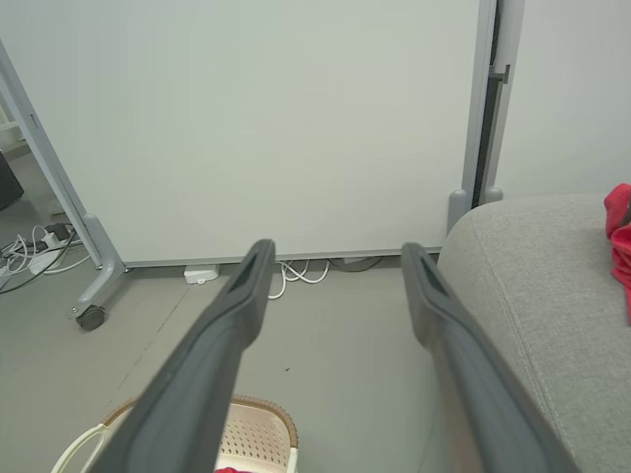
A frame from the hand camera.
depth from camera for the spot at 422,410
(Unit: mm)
548 millimetres

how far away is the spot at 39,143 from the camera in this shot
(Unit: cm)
77.6 centimetres

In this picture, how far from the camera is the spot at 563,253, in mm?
316 millimetres

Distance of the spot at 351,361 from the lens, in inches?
25.7 inches

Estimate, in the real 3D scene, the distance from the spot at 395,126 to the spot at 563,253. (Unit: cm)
43.0 centimetres

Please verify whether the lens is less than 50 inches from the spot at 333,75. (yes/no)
yes

